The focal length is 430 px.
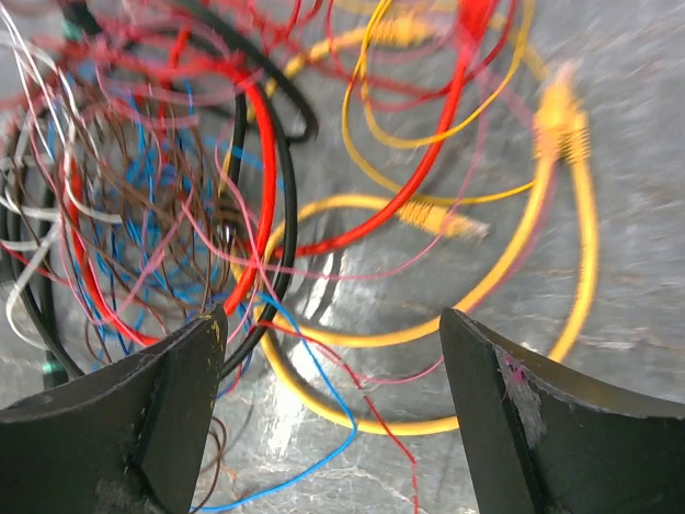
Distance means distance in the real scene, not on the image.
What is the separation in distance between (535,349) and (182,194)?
0.699 ft

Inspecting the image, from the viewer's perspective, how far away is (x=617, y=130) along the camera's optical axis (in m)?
0.208

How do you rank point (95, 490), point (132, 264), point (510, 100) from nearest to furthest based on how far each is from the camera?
point (95, 490) < point (510, 100) < point (132, 264)

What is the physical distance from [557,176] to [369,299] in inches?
4.47

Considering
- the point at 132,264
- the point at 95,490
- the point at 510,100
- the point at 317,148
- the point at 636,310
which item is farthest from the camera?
the point at 132,264

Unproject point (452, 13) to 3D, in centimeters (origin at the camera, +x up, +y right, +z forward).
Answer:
(13.4, 6.0, 23.6)

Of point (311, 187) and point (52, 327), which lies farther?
point (52, 327)

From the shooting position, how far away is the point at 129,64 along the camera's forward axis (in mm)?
288

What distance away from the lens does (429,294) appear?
0.225 metres

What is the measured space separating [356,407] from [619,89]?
0.209 m

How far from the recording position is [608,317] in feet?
0.659

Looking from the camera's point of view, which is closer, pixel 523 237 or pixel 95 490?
pixel 95 490

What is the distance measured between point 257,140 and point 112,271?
5.07 inches

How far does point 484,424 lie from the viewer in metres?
0.106

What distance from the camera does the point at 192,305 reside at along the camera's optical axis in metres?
0.258

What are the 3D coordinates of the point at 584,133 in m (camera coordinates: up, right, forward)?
(0.061, 0.120, 0.212)

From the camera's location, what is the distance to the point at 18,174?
0.315 m

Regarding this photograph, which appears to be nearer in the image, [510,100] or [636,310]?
[636,310]

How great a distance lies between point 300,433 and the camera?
0.777ft

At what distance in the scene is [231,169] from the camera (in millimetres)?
247

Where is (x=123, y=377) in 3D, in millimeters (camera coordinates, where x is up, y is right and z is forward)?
(-25, -45, 87)

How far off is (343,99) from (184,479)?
209 mm

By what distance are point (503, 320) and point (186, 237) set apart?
18.7 cm
